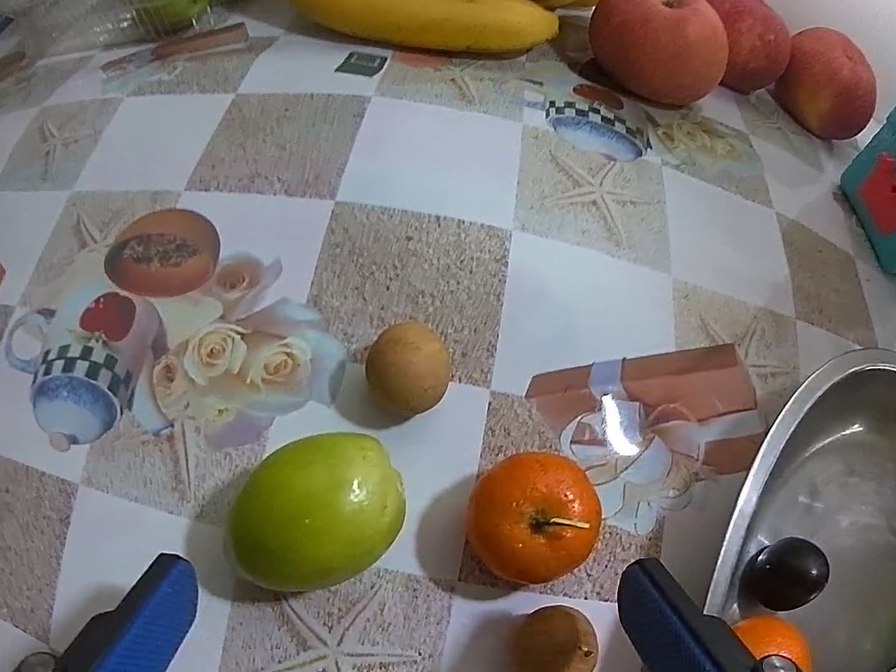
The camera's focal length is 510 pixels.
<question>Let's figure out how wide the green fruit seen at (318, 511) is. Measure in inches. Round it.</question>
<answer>2 in.</answer>
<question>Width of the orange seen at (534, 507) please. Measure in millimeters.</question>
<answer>36 mm.</answer>
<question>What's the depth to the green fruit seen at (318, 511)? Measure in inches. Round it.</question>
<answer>5 in.</answer>
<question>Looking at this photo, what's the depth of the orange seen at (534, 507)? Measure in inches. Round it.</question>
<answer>5 in.</answer>
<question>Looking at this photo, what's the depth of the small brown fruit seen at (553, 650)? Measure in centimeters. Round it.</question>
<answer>12 cm.</answer>
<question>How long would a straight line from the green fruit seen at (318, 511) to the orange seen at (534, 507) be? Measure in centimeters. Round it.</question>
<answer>5 cm.</answer>
